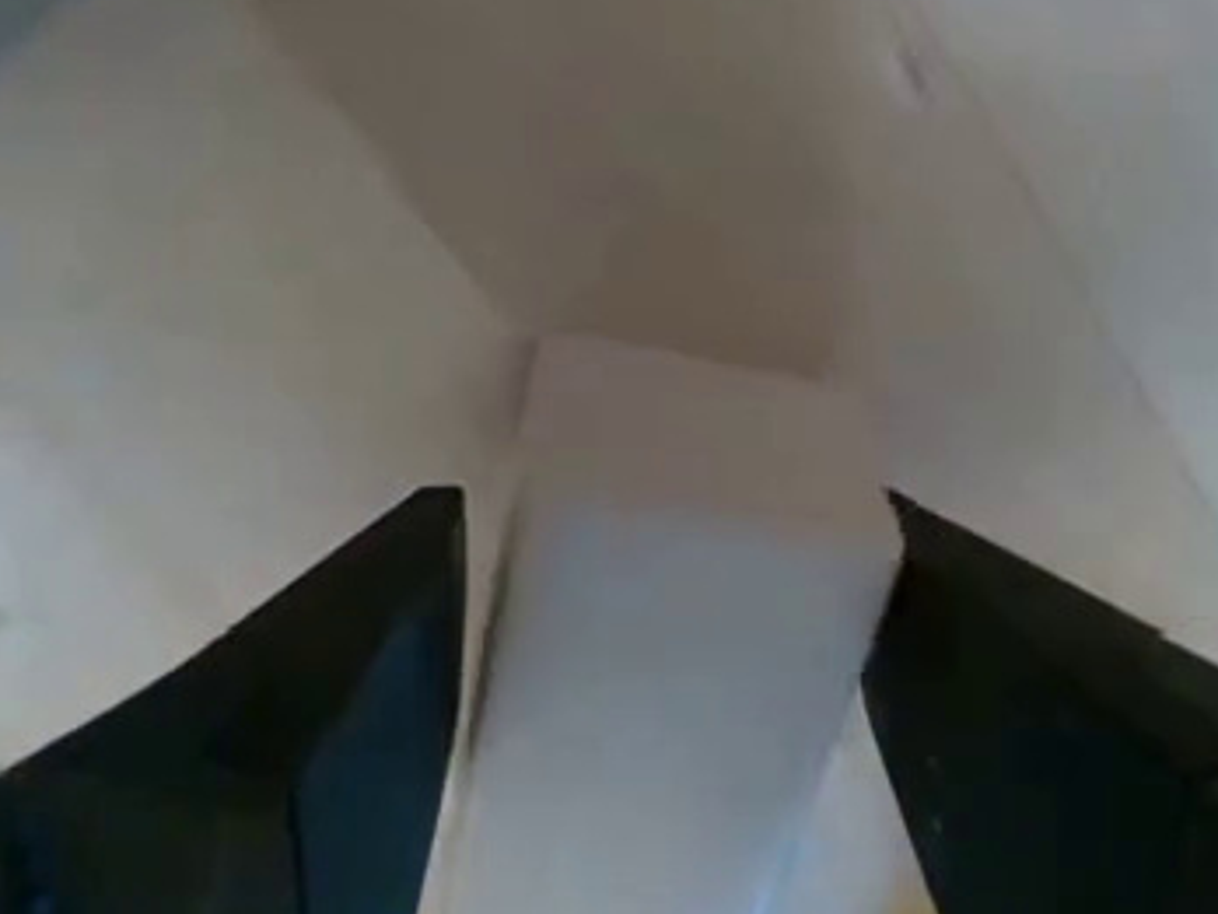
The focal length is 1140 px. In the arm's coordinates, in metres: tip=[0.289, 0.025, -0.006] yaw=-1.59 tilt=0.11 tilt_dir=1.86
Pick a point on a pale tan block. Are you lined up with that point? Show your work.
Pale tan block: pixel (666, 639)
Where the gripper would land: (654, 542)
Error right in the image ~ 0.001 m
Error up in the image ~ 0.005 m, ignoring height (the point only appears below the landing spot because of the viewpoint)
Image right, in the arm's axes = (cos(yaw), sin(yaw)) = (cos(-1.59), sin(-1.59)) = (-0.019, -1.000)
Image up, in the arm's axes = (-sin(yaw), cos(yaw)) = (1.000, -0.019)
Move = error right * image right + error up * image up = 0.001 * (-0.019, -1.000) + 0.005 * (1.000, -0.019) = (0.005, -0.001) m
Target = tip + move = (0.289, 0.025) + (0.005, -0.001) = (0.294, 0.024) m
Length of the move = sqrt(0.005**2 + (-0.001)**2) = 0.005 m
Lined up (within 0.02 m)? 0.005 < 0.02, so yes
